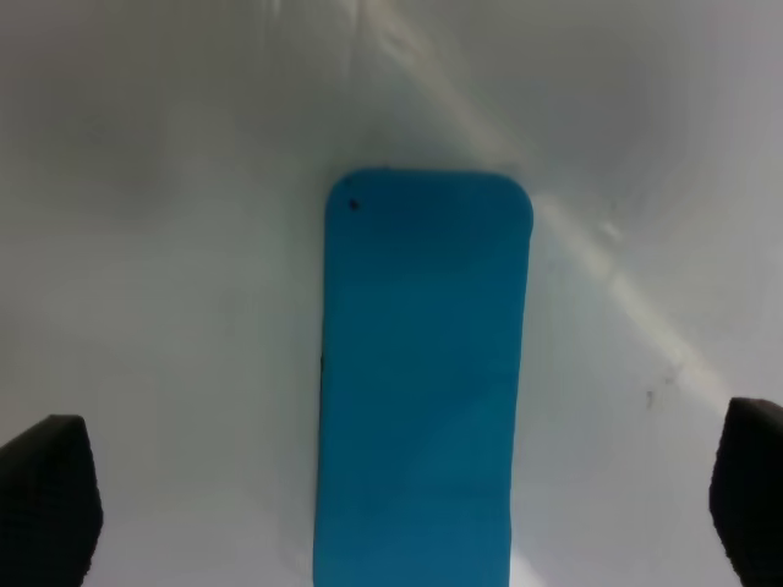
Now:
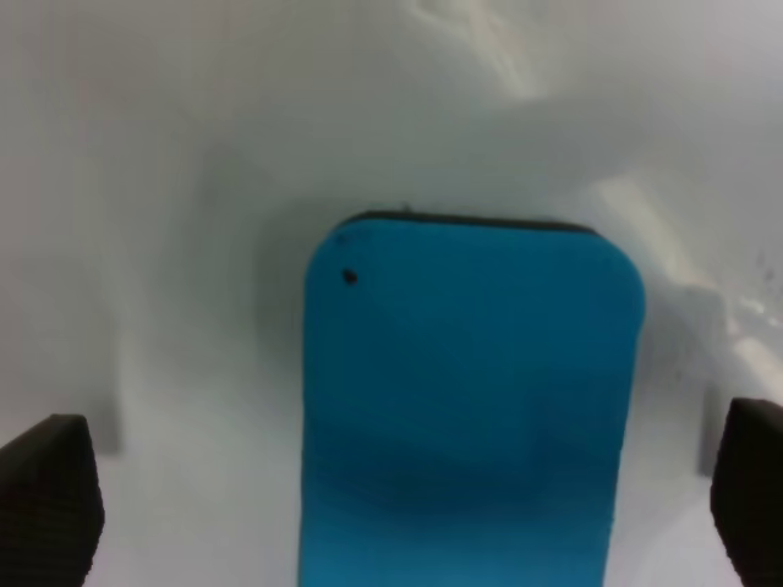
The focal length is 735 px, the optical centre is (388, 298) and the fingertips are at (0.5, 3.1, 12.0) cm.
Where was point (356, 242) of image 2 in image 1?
[357, 183]
